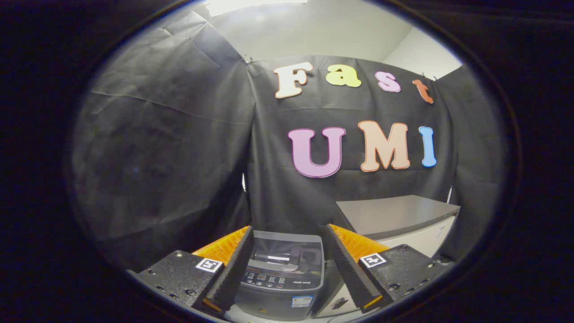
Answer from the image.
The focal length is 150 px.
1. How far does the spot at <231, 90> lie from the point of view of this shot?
About 57.3 cm.
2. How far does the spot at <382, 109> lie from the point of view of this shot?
About 56.6 cm.
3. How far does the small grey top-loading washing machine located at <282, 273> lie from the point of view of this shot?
About 34.9 cm.
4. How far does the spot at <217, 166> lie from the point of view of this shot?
About 50.7 cm.
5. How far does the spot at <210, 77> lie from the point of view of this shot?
About 44.4 cm.
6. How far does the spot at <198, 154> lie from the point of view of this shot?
About 42.7 cm.
